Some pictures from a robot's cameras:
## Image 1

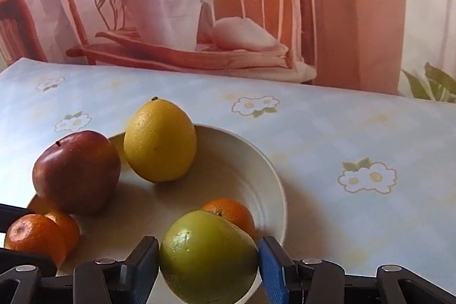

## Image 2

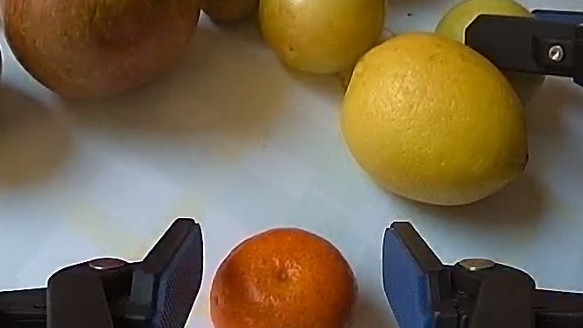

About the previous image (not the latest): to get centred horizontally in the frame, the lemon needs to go right.
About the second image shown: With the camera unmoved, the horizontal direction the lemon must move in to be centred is left.
